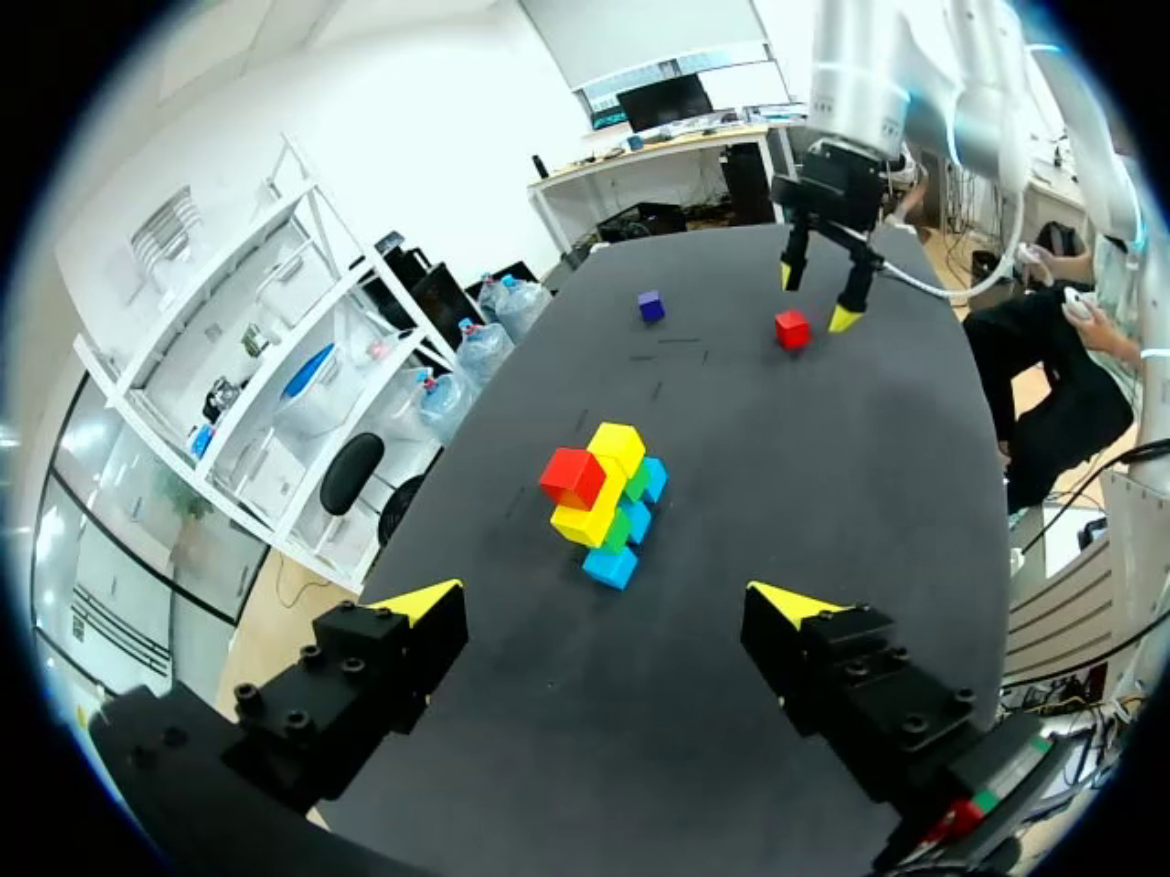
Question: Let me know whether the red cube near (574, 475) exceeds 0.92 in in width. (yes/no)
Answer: yes

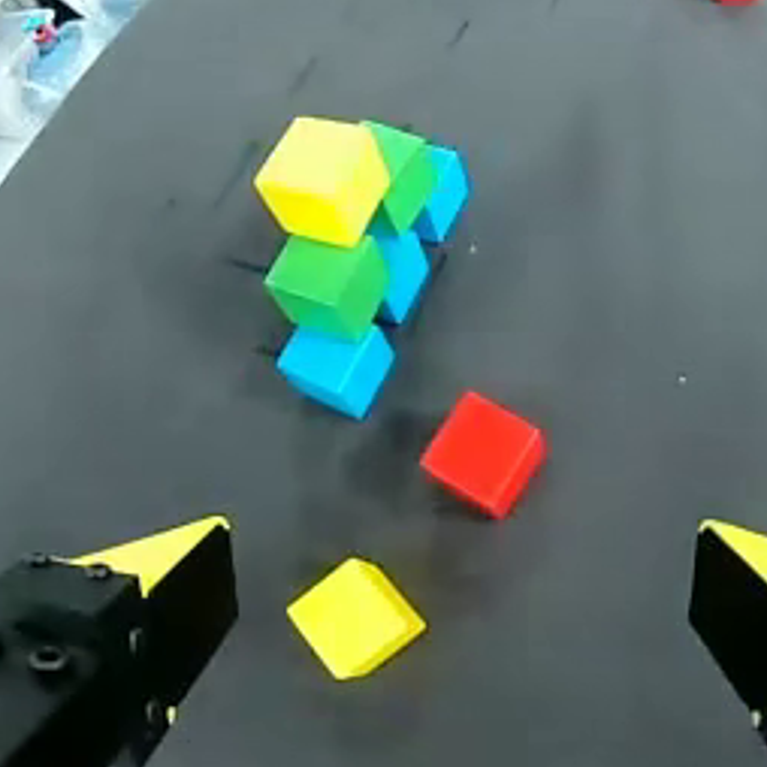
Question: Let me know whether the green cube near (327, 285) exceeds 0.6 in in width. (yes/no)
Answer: yes

